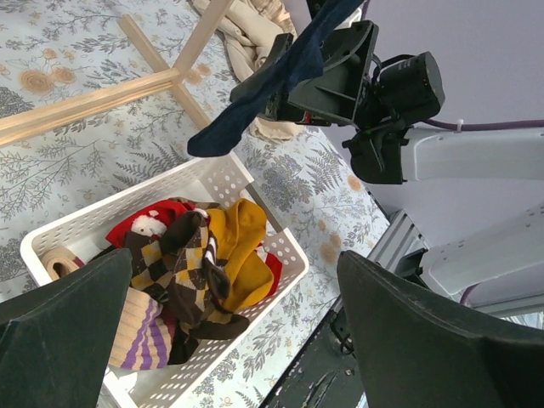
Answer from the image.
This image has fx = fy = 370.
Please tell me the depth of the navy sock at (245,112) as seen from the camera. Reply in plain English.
From the viewpoint of this photo, the navy sock at (245,112) is 0.332 m away.
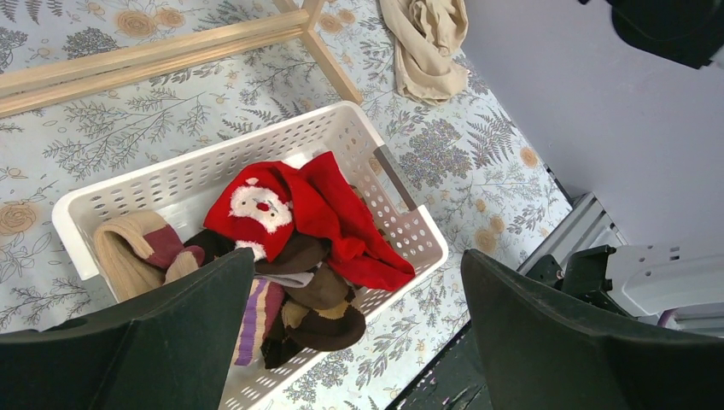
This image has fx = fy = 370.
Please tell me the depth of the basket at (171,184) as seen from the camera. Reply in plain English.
From the viewpoint of this photo, the basket at (171,184) is 0.333 m away.
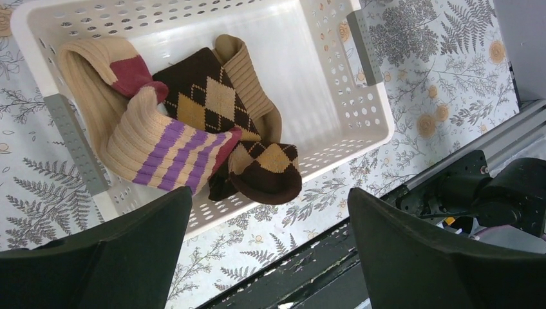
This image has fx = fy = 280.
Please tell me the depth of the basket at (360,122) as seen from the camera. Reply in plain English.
From the viewpoint of this photo, the basket at (360,122) is 0.341 m away.
